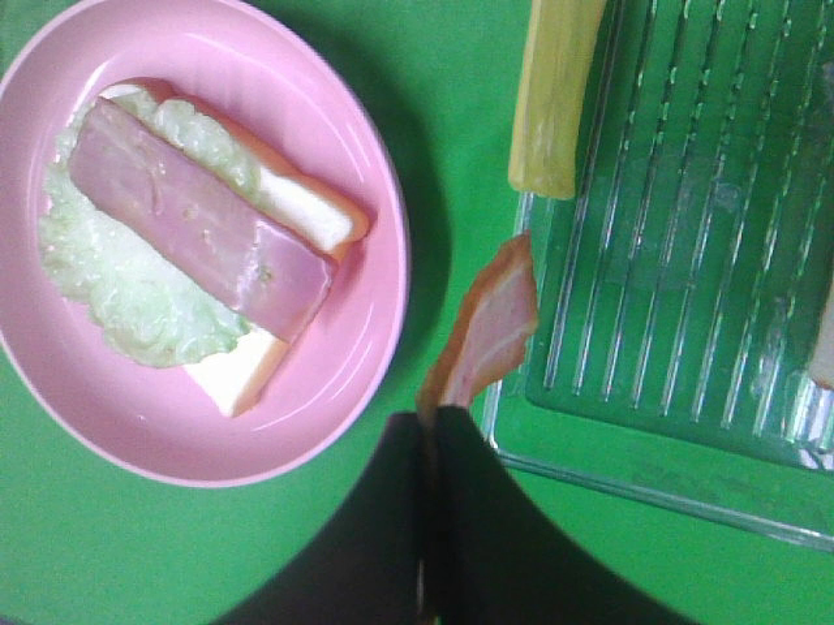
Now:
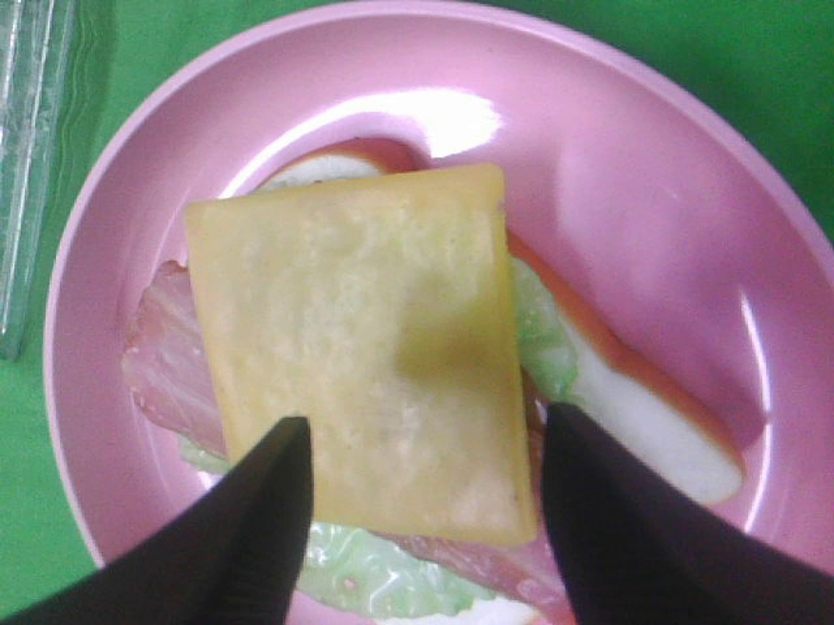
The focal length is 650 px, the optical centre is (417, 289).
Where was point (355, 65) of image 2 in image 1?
[124, 35]
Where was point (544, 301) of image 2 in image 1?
[229, 140]
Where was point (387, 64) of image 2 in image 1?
[140, 30]
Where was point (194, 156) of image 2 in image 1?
[49, 107]
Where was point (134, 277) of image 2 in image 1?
[27, 192]
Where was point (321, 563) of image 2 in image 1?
[149, 339]
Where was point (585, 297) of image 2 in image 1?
[275, 147]
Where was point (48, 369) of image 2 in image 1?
out of view
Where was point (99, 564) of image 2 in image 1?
[20, 373]
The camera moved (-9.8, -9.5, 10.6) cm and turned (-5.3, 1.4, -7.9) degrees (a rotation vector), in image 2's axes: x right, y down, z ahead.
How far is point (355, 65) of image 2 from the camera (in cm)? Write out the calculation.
Same point in image 1: (124, 35)
Lens distortion: small
With the camera's turn undone = (124, 35) rotated by (5.3, -1.4, 7.9) degrees = (135, -82)
Disparity in x = 135 - 355 = -220 px
Pixels from centre = 135 - 417 = -282 px
Depth = (focal length * move right - pixels from centre * move ahead) / disparity = (650 * (-9.8) - (-282) * 10.6) / (-220) = (-6370 - (-2989.2)) / (-220) = -3380.8 / (-220) = 15.4 cm
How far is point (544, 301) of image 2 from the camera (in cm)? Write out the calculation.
Same point in image 1: (229, 140)
Lens distortion: small
With the camera's turn undone = (229, 140) rotated by (5.3, -1.4, 7.9) degrees = (234, 47)
Disparity in x = 234 - 544 = -310 px
Pixels from centre = 234 - 417 = -183 px
Depth = (focal length * move right - pixels from centre * move ahead) / disparity = (650 * (-9.8) - (-183) * 10.6) / (-310) = (-6370 - (-1939.8)) / (-310) = -4430.2 / (-310) = 14.3 cm
